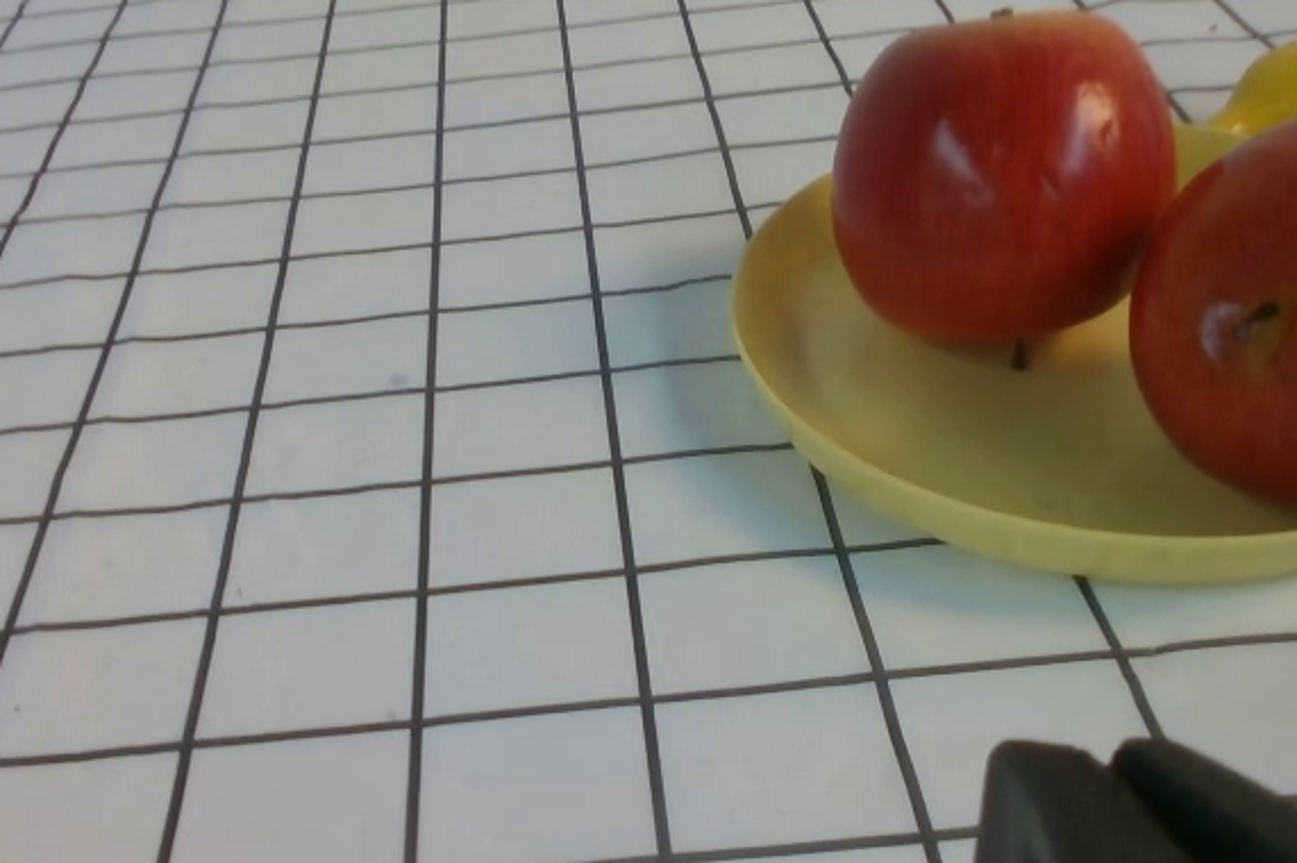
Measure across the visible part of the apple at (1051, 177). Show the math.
True span ≈ 7.4 cm
Edge pixels: (834, 177), (1175, 177)
Span in the image = 1175 − 834 = 341 px
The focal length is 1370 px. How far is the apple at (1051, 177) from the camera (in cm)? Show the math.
Distance from the camera = focal length × true span / span in the image = 1370 × 7.4 / 341 = 29.7 cm
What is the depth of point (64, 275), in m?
0.444
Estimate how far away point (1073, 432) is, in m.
0.327
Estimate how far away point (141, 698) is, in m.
0.302
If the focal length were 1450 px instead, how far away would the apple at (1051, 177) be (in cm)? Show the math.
Distance from the camera = focal length × true span / span in the image = 1450 × 7.4 / 341 = 31.5 cm
